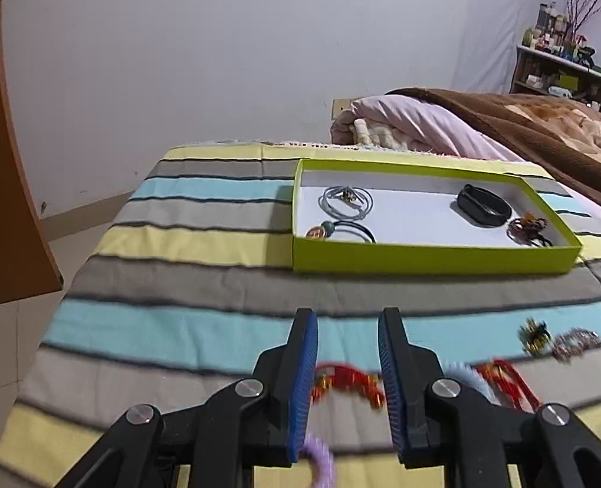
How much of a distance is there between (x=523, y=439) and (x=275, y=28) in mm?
1404

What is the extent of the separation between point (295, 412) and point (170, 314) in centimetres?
19.8

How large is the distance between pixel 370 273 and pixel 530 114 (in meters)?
0.877

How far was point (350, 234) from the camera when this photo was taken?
0.333 m

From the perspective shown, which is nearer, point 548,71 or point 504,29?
point 504,29

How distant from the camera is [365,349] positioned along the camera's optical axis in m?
0.234

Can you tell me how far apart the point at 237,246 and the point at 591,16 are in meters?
2.942

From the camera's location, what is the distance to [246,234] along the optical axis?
333mm

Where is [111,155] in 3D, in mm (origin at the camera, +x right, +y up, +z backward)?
(-685, 302, -1146)

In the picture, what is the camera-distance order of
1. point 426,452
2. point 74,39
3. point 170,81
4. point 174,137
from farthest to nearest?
point 174,137 > point 170,81 > point 74,39 > point 426,452

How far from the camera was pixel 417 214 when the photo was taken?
1.207ft

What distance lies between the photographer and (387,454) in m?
0.174

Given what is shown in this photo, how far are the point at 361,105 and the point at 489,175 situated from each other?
45.7 centimetres

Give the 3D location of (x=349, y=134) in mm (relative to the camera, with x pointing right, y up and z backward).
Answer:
(112, 257, -819)

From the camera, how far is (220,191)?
1.291 feet

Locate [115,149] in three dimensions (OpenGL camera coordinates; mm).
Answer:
(-668, 319, -1144)

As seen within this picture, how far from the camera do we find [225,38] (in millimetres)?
1112

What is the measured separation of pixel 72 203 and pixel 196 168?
40.21 inches

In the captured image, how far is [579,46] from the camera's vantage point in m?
1.681

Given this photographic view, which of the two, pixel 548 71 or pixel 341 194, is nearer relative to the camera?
pixel 341 194

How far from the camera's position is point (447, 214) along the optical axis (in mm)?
370

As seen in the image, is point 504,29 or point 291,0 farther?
point 504,29

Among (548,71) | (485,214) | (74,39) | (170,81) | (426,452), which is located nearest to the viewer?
(426,452)
